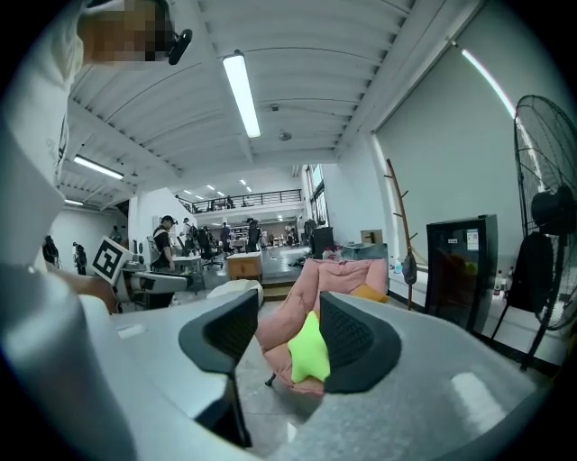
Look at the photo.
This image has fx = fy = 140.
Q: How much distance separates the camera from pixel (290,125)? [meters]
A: 2.030 m
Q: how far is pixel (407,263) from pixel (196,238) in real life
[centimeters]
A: 450.6 cm
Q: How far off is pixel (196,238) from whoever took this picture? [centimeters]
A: 349.2 cm
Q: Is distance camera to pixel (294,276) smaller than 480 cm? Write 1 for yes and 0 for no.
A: 1
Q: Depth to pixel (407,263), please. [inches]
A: 36.5 in
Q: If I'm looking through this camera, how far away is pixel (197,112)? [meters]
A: 1.363 m
